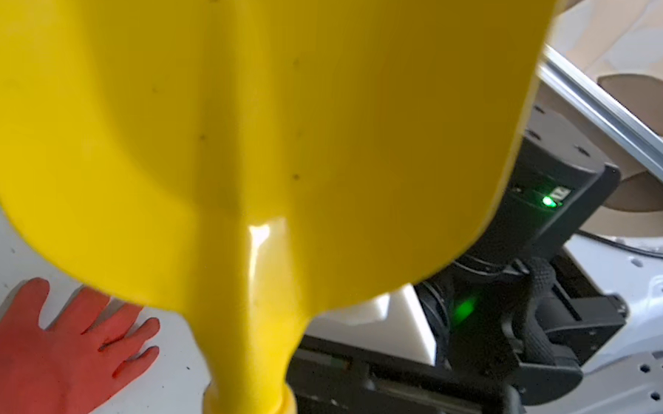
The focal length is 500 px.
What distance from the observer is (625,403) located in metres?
0.41

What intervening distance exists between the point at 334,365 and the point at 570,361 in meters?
0.12

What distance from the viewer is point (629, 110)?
0.64 meters

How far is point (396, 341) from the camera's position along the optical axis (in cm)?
17.3

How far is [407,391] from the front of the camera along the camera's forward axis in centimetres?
16.5

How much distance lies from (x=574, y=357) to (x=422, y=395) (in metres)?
0.10

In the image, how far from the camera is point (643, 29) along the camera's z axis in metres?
0.60

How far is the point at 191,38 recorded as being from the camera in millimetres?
60

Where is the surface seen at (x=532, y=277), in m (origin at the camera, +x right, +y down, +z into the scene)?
(0.077, 0.026, 0.225)

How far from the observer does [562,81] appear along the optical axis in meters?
0.61

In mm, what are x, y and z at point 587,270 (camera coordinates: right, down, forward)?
(124, 29, 289)

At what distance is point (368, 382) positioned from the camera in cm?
16.3

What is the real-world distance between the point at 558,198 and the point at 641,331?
0.532 ft

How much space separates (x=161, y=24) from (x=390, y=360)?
0.14 metres

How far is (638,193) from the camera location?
2.217 feet

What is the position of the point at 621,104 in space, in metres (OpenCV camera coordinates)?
(0.312, -0.110, 0.636)
